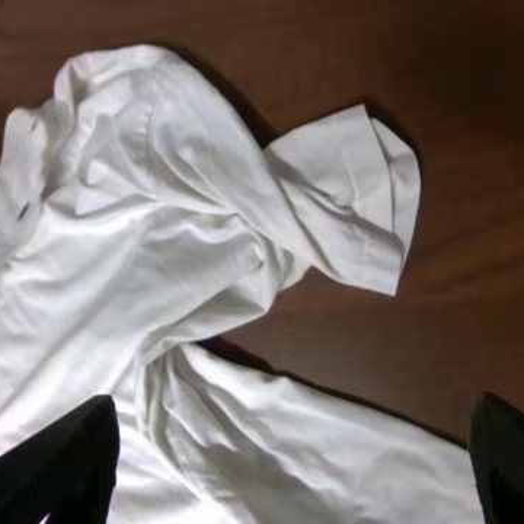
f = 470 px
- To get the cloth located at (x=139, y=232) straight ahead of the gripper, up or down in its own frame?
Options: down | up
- down
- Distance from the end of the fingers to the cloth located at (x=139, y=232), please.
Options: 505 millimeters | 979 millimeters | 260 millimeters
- 260 millimeters
